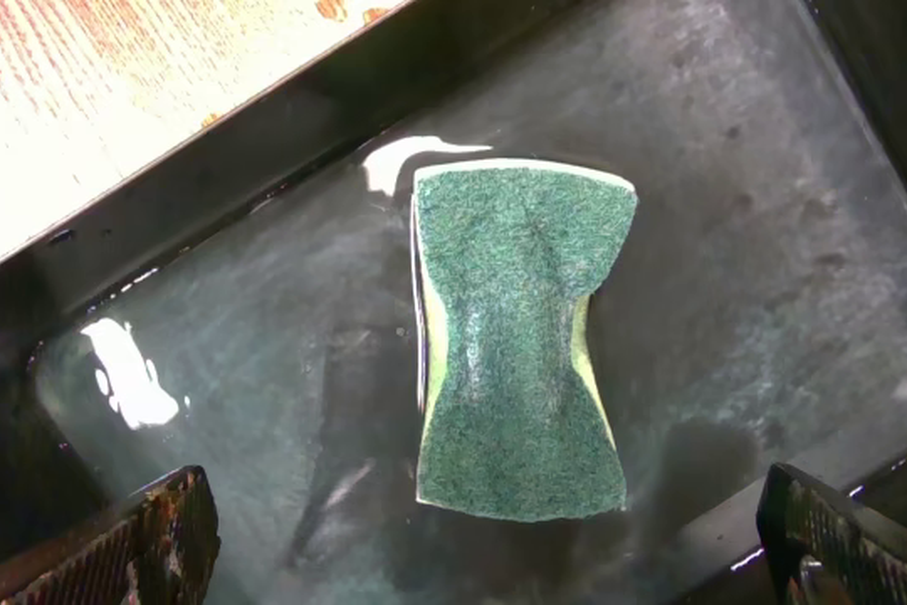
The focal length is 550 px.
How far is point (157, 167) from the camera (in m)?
0.117
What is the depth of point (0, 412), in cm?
14.6
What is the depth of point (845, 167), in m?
0.163
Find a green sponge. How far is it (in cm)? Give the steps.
Position in the image: (519, 227)
Edge pixels: (524, 160), (524, 520)
Apparent size = 520 - 160 = 360 px
True size ~ 8.5 cm
Distance = focal length * true size / apparent size = 550 * 8.5 / 360 = 13.0 cm
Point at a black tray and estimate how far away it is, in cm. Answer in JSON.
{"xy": [793, 343], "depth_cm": 16.5}
